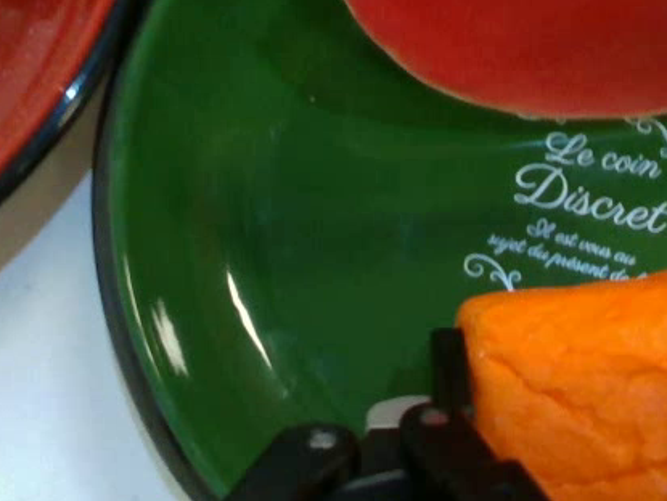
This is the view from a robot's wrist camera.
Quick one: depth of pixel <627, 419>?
152 mm

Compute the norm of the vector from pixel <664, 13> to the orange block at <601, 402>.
99 mm

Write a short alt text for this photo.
A black gripper reaches over a green dish beside an orange object.

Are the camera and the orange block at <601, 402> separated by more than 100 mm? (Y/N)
Y

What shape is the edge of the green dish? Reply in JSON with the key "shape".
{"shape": "curved"}

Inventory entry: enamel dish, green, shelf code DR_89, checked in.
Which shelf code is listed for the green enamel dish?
Shelf code DR_89

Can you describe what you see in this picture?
A green dish with a dark rim and white French lettering holds an orange object and a smooth red one, with black gripper fingers at the bottom and part of another red dish at the upper left.

